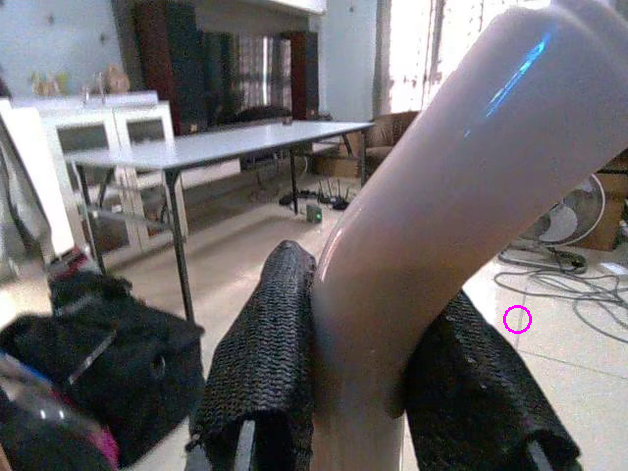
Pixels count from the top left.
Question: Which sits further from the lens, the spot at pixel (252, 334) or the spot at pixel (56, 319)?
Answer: The spot at pixel (56, 319)

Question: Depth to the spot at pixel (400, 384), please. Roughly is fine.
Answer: Roughly 7 cm

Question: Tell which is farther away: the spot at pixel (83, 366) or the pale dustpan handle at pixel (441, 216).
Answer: The spot at pixel (83, 366)

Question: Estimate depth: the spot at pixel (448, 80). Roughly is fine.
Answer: Roughly 6 cm

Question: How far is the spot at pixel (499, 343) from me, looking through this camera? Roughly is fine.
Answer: Roughly 6 cm

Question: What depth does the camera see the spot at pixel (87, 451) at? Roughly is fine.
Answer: Roughly 84 cm

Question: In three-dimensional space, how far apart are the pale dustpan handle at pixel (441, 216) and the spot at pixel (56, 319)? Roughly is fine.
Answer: Roughly 115 cm

